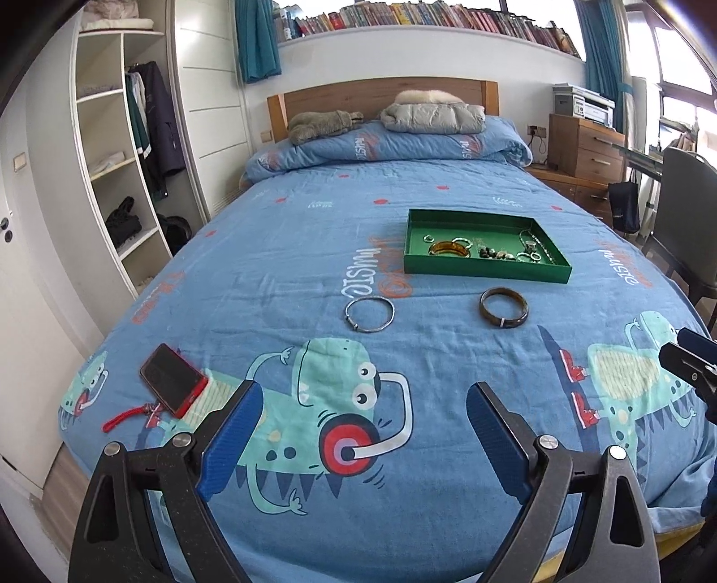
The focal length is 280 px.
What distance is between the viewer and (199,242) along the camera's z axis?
0.743 meters

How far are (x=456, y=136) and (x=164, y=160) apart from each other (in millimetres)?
1499

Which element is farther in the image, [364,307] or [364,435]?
[364,307]

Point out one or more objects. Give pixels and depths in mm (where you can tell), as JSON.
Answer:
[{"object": "bed", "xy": [448, 189], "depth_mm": 836}, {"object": "thin silver bangle", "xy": [370, 314]}, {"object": "green tray", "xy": [486, 268], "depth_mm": 410}, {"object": "dark bangle", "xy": [504, 310]}, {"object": "amber bangle", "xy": [449, 249]}, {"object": "red phone", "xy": [173, 379], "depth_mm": 330}]

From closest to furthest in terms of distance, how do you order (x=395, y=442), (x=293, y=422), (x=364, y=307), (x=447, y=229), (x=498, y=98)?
(x=395, y=442) < (x=293, y=422) < (x=364, y=307) < (x=447, y=229) < (x=498, y=98)

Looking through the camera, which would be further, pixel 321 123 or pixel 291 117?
pixel 291 117

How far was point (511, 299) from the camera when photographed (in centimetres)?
37.0

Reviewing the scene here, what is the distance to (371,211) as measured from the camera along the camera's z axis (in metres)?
0.696

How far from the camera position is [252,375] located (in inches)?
12.94

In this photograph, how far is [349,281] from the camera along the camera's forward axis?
0.449 metres

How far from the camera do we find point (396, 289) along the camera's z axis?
41.9 cm

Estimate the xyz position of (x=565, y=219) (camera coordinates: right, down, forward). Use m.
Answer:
(0.579, -0.246, 0.612)

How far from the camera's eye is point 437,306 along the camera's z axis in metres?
0.382

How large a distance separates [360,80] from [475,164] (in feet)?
3.227

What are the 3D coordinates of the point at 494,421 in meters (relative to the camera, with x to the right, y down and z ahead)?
(0.045, 0.040, 0.081)

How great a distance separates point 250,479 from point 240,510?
38 mm

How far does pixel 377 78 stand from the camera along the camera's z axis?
52.99 inches

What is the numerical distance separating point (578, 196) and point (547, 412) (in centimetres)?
188.1
